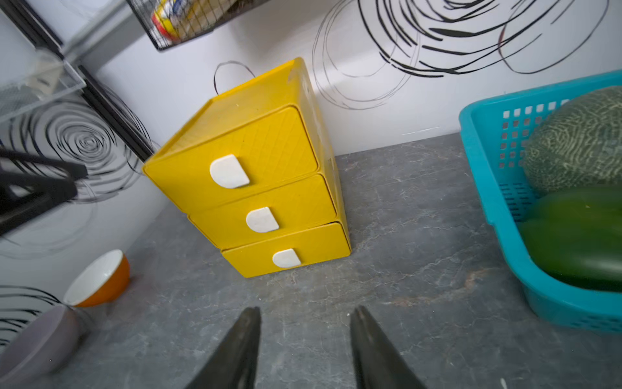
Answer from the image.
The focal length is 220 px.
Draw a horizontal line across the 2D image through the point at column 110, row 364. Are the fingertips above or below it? Above
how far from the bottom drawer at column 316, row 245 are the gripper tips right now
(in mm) Approx. 210 mm
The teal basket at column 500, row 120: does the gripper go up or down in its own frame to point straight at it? Up
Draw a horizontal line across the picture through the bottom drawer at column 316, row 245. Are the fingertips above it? No
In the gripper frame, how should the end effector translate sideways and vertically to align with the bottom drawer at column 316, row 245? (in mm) 14 mm right and 108 mm down
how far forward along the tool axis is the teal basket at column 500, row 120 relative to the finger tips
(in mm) Approx. 239 mm
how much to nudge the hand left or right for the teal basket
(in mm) 259 mm right
